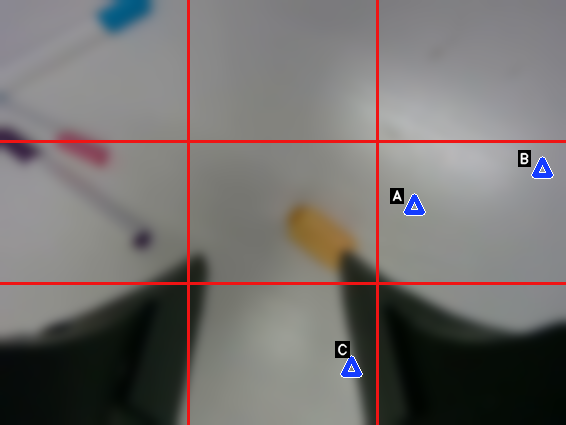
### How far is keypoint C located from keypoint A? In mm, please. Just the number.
117

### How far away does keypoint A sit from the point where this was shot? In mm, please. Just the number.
215

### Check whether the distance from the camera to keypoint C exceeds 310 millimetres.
Nope.

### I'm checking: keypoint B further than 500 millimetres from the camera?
Nope.

